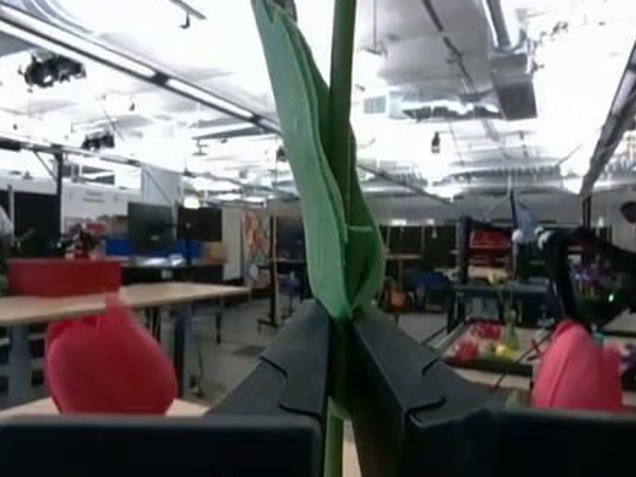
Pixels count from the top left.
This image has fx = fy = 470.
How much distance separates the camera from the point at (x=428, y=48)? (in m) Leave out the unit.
4.22
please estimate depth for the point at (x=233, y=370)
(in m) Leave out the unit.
4.02
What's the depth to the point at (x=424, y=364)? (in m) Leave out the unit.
0.07
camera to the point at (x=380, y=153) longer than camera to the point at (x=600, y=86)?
yes
